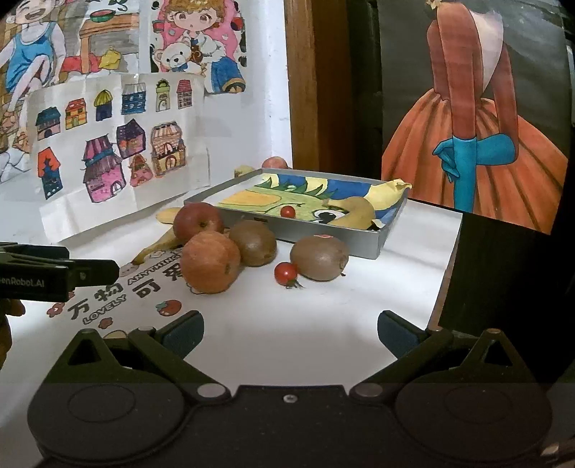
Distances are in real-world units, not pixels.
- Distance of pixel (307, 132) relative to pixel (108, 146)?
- 46.5 cm
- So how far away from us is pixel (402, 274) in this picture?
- 29.2 cm
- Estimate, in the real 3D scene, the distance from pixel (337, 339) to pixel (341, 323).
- 2.1 cm
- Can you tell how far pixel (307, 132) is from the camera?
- 63.3 cm
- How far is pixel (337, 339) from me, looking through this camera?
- 22.0 cm
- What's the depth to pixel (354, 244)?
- 31.9 cm
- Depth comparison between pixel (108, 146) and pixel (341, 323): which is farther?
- Pixel (108, 146)
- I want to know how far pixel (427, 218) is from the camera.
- 43.2 cm
